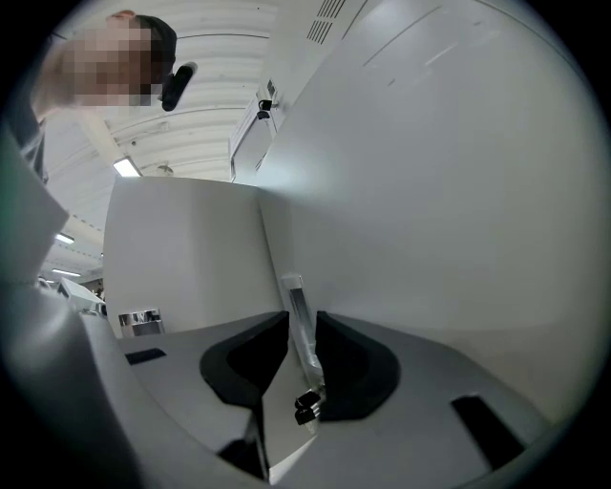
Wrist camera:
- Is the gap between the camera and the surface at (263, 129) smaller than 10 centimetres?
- no
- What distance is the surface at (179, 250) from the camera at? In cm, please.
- 11 centimetres
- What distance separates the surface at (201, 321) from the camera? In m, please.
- 0.12 metres
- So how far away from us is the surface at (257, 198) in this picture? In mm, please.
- 185 millimetres
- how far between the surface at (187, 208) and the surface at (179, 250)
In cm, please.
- 5 centimetres
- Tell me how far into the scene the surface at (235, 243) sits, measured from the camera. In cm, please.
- 15 centimetres
